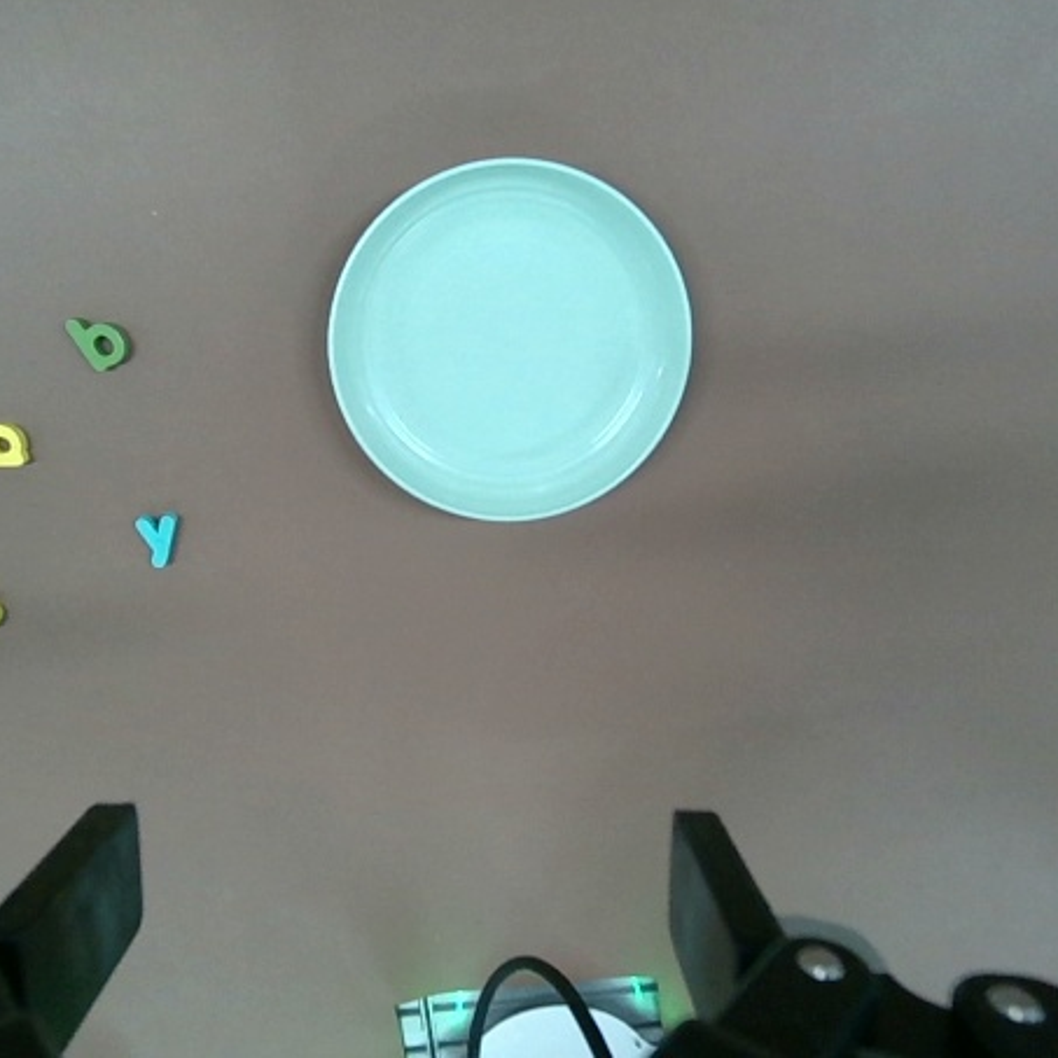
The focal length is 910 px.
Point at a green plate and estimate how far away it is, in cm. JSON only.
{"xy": [510, 337], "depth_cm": 51.4}
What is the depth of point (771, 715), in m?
0.605
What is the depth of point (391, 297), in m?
0.500
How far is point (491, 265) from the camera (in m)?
0.499
